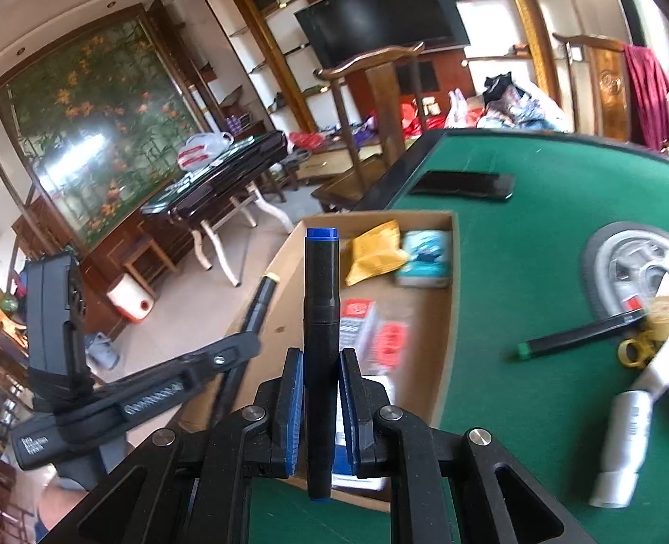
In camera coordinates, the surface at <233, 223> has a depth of 2.7 metres.
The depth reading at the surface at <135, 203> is 2.3 metres.
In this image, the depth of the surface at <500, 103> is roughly 1.4 metres.
